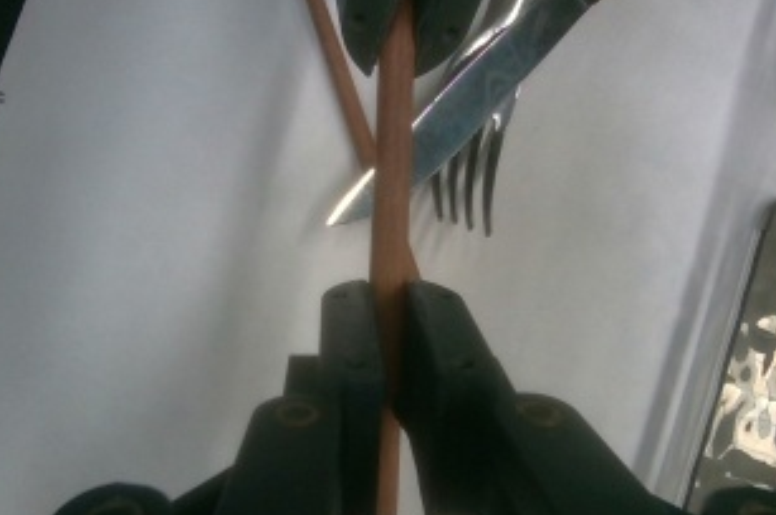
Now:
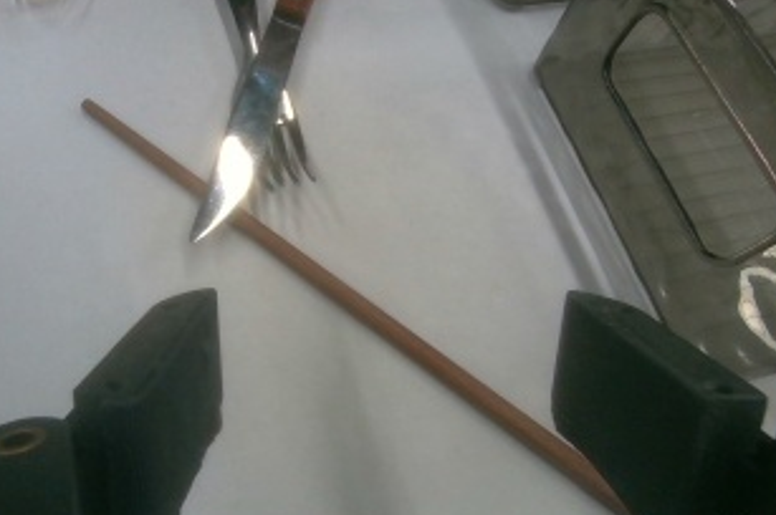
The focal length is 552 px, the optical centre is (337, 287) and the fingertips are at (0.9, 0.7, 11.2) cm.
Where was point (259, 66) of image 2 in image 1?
[516, 36]
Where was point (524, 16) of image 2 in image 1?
out of view
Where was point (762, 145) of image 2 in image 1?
out of view
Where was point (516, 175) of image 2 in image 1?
[666, 312]
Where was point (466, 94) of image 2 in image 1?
[687, 194]
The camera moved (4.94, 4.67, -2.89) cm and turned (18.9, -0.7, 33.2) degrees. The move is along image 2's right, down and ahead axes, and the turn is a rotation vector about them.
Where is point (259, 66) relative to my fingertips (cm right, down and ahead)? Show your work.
Match in image 1: (516, 36)
Lens distortion: small
Without the rotation = (516, 36) rotated by (-18.9, 0.7, -33.2) degrees = (402, 173)
Shift in x = 402 - 259 = 143 px
Pixels from centre = 402 - 337 = 65 px
Depth = (focal length * move right - pixels from centre * move ahead) / shift = (552 * 4.94 - 65 * (-2.89)) / 143 = (2726.88 - (-187.85)) / 143 = 2914.73 / 143 = 20.4 cm
Right of the camera = (x - centre x) * depth / focal length = (259 - 337) * 20.4 / 552 = -2.9 cm
Down from the camera = (y - centre y) * depth / focal length = (66 - 287) * 20.4 / 552 = -8.2 cm
Offset = (right, down, depth) - fingertips = (-2.9, -8.2, 20.4) - (0.9, 0.7, 11.2) = (-3.8, -8.9, 9.2) cm
Would closing now pinch that exact spot? no
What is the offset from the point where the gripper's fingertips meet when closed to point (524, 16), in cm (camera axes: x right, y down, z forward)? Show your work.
Match in image 1: out of view, so can't triangulate
Estimated depth ≈ 24.9 cm
Right of the camera ≈ 8.5 cm
Down from the camera ≈ -12.4 cm
Offset = (right, down, depth) - fingertips = (8.5, -12.4, 24.9) - (0.9, 0.7, 11.2) = (7.6, -13.1, 13.7) cm
Would closing now pinch that exact spot? no
